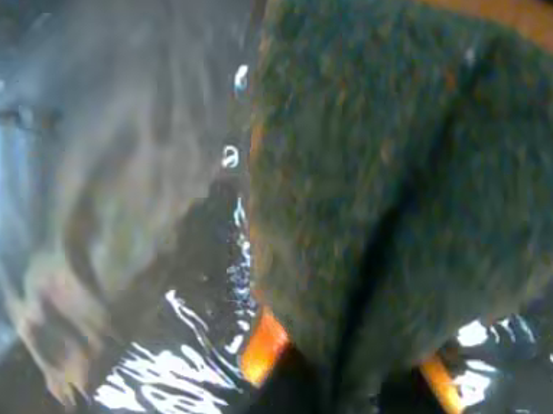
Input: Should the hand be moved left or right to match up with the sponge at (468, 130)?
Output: right
